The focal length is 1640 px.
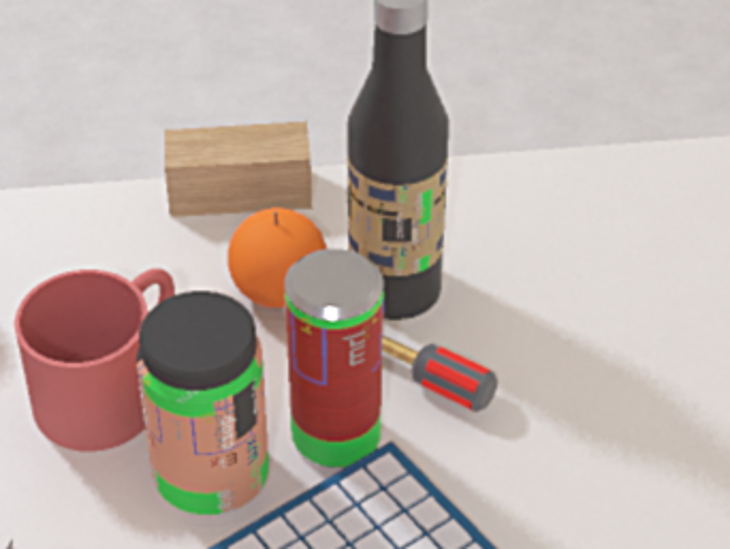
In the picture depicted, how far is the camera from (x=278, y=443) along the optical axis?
977mm

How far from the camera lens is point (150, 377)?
872mm

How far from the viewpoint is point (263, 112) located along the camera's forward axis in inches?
89.20

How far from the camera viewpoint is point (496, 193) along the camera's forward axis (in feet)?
3.710

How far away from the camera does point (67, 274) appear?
3.175 ft

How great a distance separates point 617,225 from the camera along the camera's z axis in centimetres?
110.9

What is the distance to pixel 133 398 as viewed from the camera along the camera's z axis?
37.64 inches

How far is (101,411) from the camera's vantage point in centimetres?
94.7

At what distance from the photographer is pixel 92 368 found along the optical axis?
92.0cm
